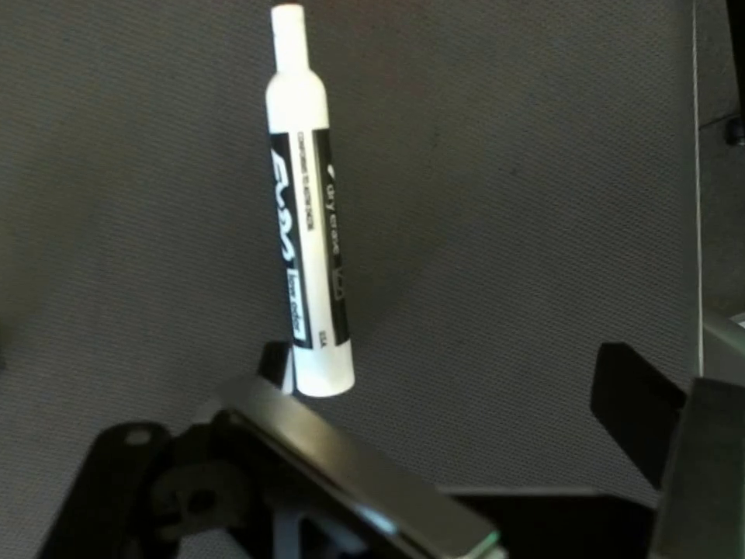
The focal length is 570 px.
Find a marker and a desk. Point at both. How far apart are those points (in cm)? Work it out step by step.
Marker: pixel (311, 234), depth ~ 16.2 cm
Desk: pixel (95, 195), depth ~ 16.7 cm
Offset across the image ~ 6.5 cm
Depth offset = 16.7 - 16.2 = 0.5 cm
Total distance = sqrt(offset across the image**2 + depth offset**2) = sqrt(6.5**2 + 0.5**2) = 6.5 cm
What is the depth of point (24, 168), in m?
0.163
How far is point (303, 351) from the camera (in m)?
0.172
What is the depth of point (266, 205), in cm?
17.6
